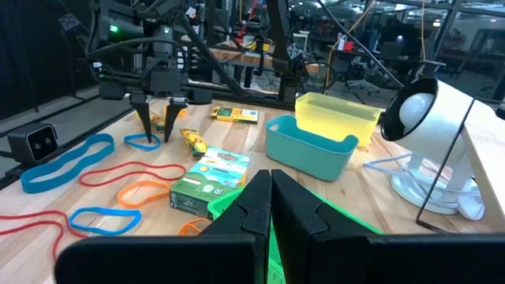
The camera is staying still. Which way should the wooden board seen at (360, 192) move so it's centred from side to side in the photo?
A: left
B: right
A

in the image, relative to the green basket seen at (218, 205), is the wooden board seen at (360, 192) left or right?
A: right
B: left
A

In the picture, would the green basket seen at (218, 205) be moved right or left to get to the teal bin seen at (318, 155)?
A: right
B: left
A

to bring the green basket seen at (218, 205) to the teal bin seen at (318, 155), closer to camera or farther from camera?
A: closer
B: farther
B

